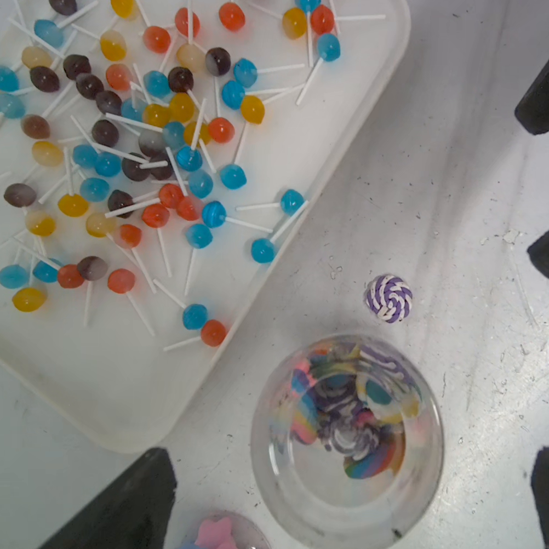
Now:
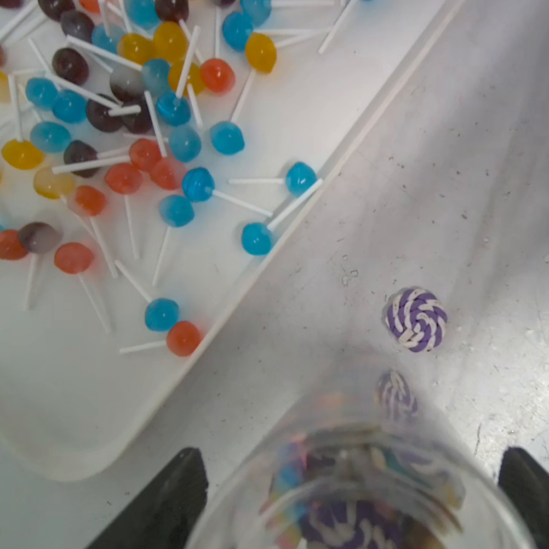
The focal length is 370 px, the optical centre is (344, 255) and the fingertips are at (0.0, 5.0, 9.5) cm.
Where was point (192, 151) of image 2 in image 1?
[207, 189]
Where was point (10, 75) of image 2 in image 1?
[63, 146]
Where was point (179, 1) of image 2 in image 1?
[187, 77]
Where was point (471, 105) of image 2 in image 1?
[416, 132]
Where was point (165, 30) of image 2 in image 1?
[178, 99]
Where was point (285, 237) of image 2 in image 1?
[284, 247]
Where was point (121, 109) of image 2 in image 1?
[150, 163]
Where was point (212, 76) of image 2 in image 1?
[216, 131]
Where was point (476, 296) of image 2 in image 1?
[433, 276]
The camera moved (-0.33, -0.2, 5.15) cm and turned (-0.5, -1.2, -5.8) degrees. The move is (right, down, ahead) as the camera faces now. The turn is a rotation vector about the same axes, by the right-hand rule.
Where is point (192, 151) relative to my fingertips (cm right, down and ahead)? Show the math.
In image 1: (207, 189)
Lens distortion: small
With the camera's turn undone = (207, 189) rotated by (0.5, 1.2, 5.8) degrees = (223, 173)
Disparity in x = 223 - 192 = 31 px
Pixels from centre = 223 - 344 = -121 px
Depth = (focal length · move right - pixels from centre · move ahead) / disparity = (370 · (-0.33) - (-121) · 5.15) / 31 = (-122.1 - (-623.15)) / 31 = 501.05 / 31 = 16.2 cm
Right of the camera ≈ -6.7 cm
Down from the camera ≈ -4.3 cm
From the fingertips = (right, down, depth) - fingertips = (-6.7, -4.3, 16.2) - (0.0, 5.0, 9.5) = (-6.7, -9.3, 6.7) cm
Is that point where the fingertips would close? no
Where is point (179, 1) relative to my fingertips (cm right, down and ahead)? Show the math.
In image 1: (187, 77)
Lens distortion: small
With the camera's turn undone = (187, 77) rotated by (0.5, 1.2, 5.8) degrees = (214, 60)
Disparity in y = 60 - 1 = 59 px
Pixels from centre = 60 - 255 = -195 px
Depth = (focal length · move down - pixels from centre · move ahead) / disparity = (370 · (-0.2) - (-195) · 5.15) / 59 = (-74 - (-1004.25)) / 59 = 930.25 / 59 = 15.8 cm
Right of the camera ≈ -7.0 cm
Down from the camera ≈ -10.2 cm
From the fingertips = (right, down, depth) - fingertips = (-7.0, -10.2, 15.8) - (0.0, 5.0, 9.5) = (-7.0, -15.2, 6.3) cm
Is that point where the fingertips would close? no
